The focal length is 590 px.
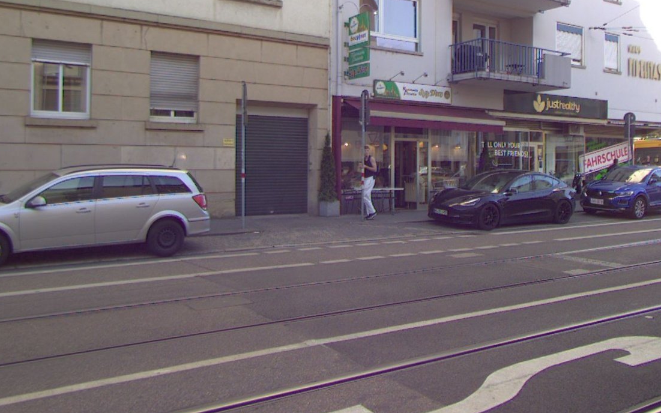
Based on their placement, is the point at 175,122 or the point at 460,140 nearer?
the point at 175,122

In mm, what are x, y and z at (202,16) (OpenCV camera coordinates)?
(-3143, -4477, 14304)

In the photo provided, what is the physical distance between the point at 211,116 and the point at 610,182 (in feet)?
39.2

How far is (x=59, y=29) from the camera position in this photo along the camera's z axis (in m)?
12.8

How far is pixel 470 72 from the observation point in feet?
57.8

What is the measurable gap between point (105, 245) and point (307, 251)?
3769mm

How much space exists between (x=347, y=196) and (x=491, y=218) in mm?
4579

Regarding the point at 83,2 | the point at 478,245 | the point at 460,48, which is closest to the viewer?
the point at 478,245

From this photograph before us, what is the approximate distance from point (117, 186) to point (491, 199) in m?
9.04

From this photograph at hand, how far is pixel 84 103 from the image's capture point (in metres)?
13.4

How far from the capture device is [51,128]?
13.0 meters

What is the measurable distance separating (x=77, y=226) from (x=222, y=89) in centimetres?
613

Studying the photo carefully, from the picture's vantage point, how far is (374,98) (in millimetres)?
17462

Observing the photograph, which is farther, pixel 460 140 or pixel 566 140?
pixel 566 140

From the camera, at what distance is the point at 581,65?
22.3 metres

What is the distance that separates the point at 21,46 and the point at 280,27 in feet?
20.3

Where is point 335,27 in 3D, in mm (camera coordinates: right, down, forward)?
(131, -4864, 16343)

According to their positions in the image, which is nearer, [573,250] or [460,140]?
[573,250]

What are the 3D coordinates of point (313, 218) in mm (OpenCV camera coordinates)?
(-426, 263, 14754)

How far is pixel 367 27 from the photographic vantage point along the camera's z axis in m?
17.2

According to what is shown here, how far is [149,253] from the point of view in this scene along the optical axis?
1048cm

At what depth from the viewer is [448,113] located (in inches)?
696

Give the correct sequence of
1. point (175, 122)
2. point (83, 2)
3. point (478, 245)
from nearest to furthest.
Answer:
1. point (478, 245)
2. point (83, 2)
3. point (175, 122)
